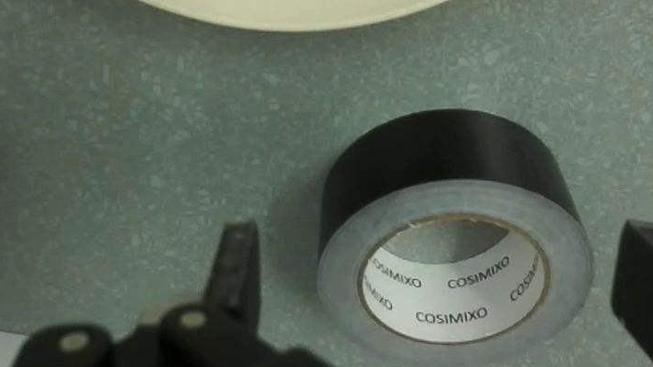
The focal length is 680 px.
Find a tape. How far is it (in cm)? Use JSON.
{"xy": [454, 270], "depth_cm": 35.0}
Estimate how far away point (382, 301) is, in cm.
32.3
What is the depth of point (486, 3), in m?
0.26
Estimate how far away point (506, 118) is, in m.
0.30
